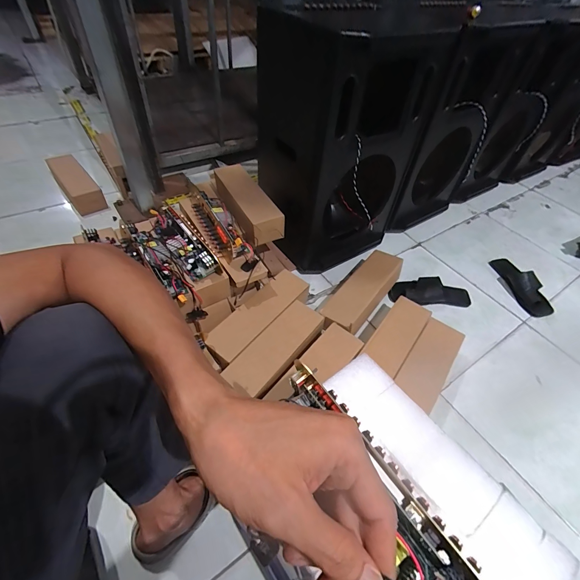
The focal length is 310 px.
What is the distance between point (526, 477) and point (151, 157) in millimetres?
1373

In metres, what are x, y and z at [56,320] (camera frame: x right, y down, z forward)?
(-0.189, 0.025, 0.254)

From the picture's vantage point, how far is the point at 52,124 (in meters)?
1.469

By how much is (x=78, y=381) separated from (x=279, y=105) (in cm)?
76.6

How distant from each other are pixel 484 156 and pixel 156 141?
1.340m

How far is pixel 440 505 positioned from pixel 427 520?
0.239ft

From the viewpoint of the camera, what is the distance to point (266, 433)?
0.531 ft

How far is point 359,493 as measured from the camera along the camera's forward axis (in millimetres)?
159

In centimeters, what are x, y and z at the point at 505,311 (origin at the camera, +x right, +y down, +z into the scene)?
(64.1, 6.2, 93.3)

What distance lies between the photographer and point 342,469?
15.9 cm

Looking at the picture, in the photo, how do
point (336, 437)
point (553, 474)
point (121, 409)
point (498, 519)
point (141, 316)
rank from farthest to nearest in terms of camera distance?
point (553, 474), point (498, 519), point (121, 409), point (141, 316), point (336, 437)

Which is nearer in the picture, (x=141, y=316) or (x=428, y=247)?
(x=141, y=316)

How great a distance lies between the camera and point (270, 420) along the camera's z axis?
0.549 ft

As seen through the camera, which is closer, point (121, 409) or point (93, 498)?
point (121, 409)

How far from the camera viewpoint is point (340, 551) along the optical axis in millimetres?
142

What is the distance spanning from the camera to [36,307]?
0.254 metres

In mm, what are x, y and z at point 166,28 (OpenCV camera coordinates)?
(-744, -1573, 1886)

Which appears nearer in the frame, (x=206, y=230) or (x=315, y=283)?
(x=206, y=230)

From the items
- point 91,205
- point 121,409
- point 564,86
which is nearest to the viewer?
point 121,409

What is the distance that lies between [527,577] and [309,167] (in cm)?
75.0

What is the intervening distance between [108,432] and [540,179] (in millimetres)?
1898

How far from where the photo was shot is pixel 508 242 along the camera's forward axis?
1.149 metres

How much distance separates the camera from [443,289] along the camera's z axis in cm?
91.9
